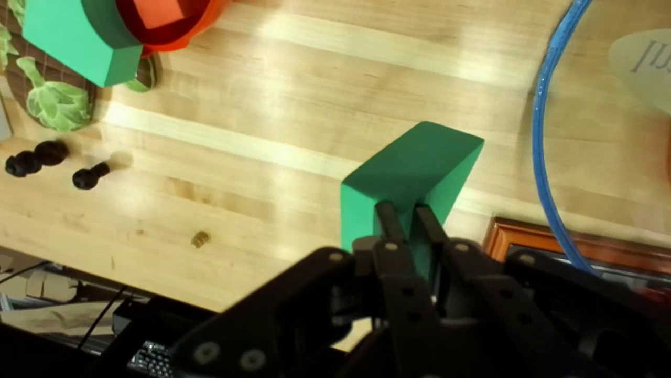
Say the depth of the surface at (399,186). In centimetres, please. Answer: I'd say 17.7 cm.
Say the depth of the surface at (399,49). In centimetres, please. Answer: I'd say 35.8 cm.
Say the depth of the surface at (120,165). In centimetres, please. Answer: I'd say 49.2 cm.
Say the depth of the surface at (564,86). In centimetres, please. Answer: I'd say 34.2 cm.
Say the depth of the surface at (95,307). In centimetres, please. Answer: I'd say 210.6 cm.
